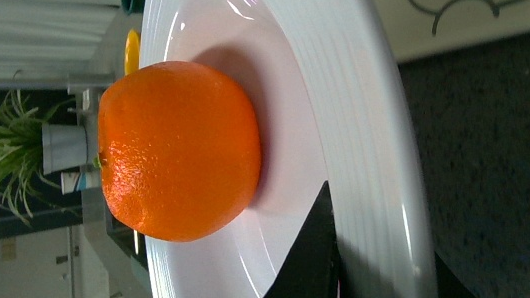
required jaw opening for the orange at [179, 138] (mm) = 59
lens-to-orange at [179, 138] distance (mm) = 138
